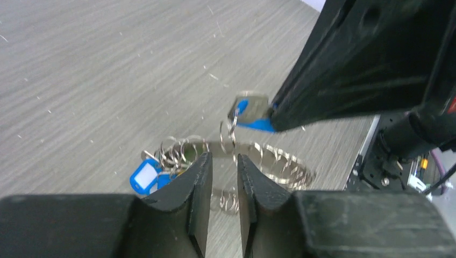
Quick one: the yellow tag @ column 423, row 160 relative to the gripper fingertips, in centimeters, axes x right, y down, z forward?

(34.5, 3.5, 25.2)

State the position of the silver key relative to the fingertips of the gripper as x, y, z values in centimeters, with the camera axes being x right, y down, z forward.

(1.8, -2.8, -0.9)

